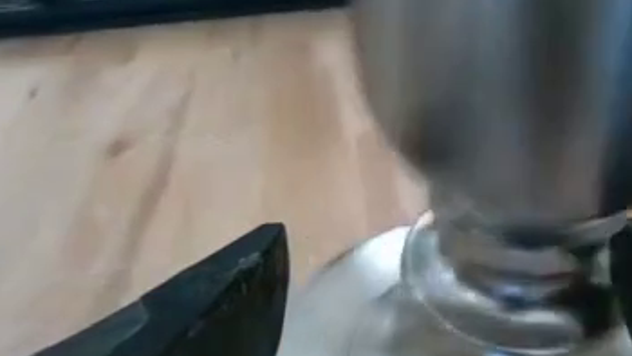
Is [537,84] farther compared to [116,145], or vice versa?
[116,145]

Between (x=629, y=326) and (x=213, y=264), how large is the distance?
0.069 metres

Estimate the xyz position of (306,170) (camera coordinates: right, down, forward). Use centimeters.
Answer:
(-0.4, -0.3, 27.1)

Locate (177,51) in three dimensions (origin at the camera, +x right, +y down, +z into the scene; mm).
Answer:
(-86, -80, 384)

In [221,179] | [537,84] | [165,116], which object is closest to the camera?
[537,84]

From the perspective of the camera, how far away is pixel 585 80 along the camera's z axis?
0.072m

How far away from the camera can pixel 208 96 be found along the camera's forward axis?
0.335 metres

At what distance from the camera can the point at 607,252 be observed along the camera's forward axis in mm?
105

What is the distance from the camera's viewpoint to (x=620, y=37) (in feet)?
0.224

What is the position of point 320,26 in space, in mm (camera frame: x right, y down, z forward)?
(4, -102, 396)

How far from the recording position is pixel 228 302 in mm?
79

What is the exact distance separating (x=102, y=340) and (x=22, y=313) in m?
0.177

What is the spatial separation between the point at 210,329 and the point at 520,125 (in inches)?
1.91

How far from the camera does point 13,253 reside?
0.249 metres

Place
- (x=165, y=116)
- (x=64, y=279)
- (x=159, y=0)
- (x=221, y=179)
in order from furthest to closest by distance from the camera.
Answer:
1. (x=159, y=0)
2. (x=165, y=116)
3. (x=221, y=179)
4. (x=64, y=279)

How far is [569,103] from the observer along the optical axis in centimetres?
7.5

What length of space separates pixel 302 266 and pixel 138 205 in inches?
3.33

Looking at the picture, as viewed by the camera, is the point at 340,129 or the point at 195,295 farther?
the point at 340,129

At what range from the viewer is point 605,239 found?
0.102 metres

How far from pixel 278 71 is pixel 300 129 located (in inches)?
2.58

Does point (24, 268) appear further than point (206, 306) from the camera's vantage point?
Yes

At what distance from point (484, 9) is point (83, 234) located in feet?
0.724

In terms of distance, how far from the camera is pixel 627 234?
0.095m
